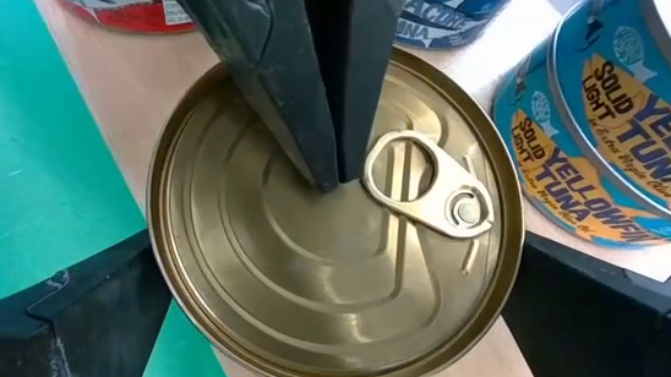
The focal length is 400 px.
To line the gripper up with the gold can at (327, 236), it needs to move 0.5cm to the left.
